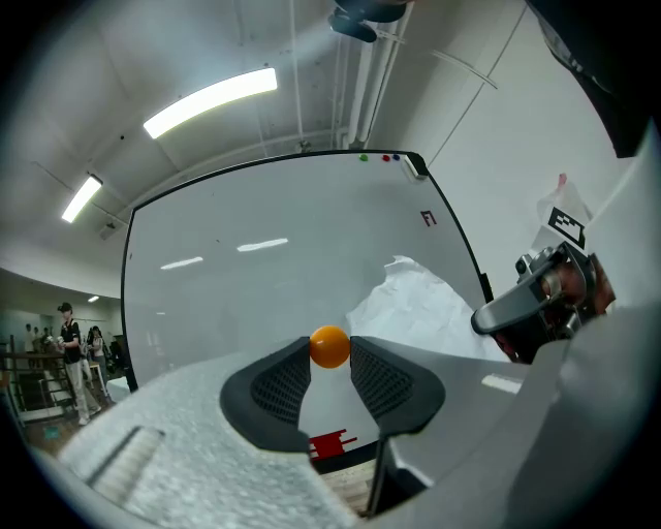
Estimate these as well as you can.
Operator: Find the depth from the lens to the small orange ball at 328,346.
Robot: It's 97 mm away.
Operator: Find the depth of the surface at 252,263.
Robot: It's 359 mm away.
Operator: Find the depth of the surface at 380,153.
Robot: It's 538 mm away.
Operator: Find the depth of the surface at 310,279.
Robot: It's 361 mm away.
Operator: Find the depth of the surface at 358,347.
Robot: It's 89 mm away.
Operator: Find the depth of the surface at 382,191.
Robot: It's 475 mm away.
